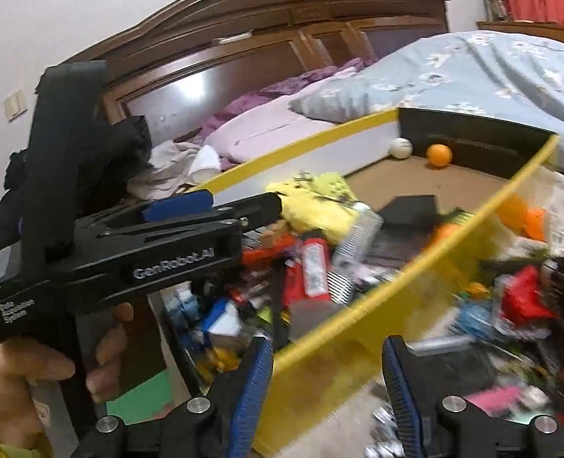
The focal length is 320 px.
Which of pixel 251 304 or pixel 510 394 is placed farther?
pixel 251 304

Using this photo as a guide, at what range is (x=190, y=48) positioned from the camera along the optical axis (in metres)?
0.969

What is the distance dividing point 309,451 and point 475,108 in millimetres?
640

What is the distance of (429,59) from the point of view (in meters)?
0.757

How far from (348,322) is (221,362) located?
0.471 ft

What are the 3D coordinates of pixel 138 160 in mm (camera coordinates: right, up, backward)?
(-347, 168, -695)

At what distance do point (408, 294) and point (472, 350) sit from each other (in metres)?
0.079

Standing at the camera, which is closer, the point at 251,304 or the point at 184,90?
the point at 251,304

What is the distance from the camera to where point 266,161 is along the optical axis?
460 mm

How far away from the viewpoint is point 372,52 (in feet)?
3.955

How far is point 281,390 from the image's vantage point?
0.152 meters

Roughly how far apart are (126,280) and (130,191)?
0.713 meters

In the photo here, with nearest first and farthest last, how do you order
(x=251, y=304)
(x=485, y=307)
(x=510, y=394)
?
(x=510, y=394) → (x=485, y=307) → (x=251, y=304)

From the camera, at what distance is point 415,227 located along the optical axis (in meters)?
0.241

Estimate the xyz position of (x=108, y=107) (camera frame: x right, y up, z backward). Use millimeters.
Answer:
(-562, 396, -852)

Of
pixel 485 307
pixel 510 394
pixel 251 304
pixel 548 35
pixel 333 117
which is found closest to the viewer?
pixel 510 394

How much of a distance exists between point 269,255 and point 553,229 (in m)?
0.243

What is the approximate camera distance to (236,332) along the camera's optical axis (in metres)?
0.251

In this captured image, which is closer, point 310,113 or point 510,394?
point 510,394

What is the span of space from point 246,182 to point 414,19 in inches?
61.84

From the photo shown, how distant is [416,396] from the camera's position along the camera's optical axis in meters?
0.072

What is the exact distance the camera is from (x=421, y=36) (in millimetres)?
1351

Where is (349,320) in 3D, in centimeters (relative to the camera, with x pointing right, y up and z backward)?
(3.4, -4.7, -15.5)
